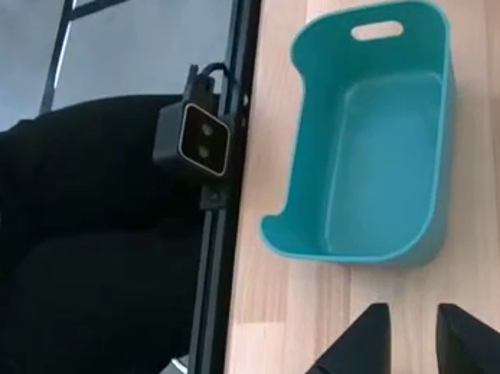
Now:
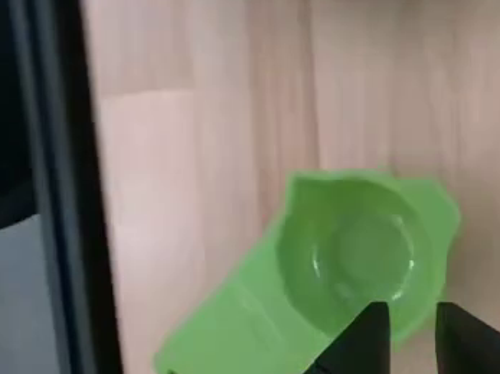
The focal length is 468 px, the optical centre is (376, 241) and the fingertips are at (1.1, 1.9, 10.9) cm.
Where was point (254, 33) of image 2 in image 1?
[320, 298]
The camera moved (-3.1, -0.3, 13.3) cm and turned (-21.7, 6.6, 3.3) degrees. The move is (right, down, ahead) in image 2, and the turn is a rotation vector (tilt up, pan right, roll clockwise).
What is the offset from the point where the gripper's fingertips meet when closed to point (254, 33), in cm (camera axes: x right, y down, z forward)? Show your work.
Match in image 1: (320, 298)
Lens distortion: small
Corrected for the turn = (320, 298) rotated by (21.7, -6.6, -3.3) degrees = (260, 122)
Shift in y = 122 − 33 = 89 px
Pixels from centre = 122 − 241 = -119 px
Depth = (focal length × move down − pixels from centre × move ahead) / shift = (468 × (-0.3) − (-119) × 13.3) / 89 = (-140.4 − (-1582.7)) / 89 = 1442.3 / 89 = 16.2 cm
Right of the camera = (x − centre x) × depth / focal length = (254 − 376) × 16.2 / 468 = -4.2 cm
Down from the camera = (y − centre y) × depth / focal length = (33 − 241) × 16.2 / 468 = -7.2 cm
Offset = (right, down, depth) − fingertips = (-4.2, -7.2, 16.2) − (1.1, 1.9, 10.9) = (-5.3, -9.1, 5.3) cm
Between the fingers? no
